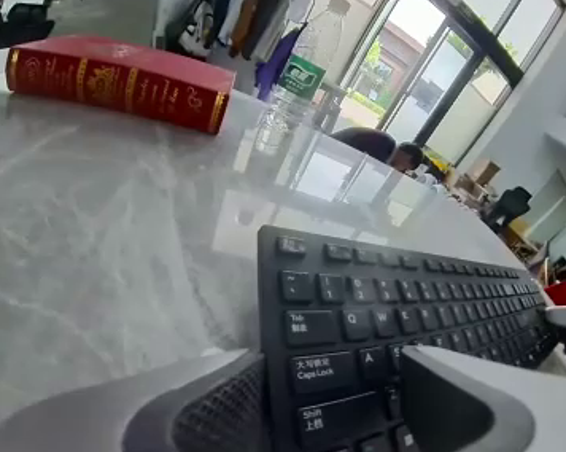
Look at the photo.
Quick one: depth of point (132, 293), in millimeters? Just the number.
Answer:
109
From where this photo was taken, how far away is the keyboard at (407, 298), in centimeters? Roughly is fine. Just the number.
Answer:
11
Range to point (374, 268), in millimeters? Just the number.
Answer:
118
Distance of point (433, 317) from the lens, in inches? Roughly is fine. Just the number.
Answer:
4
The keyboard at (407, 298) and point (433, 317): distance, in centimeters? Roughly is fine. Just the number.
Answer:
2
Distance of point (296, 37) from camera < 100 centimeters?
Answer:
no
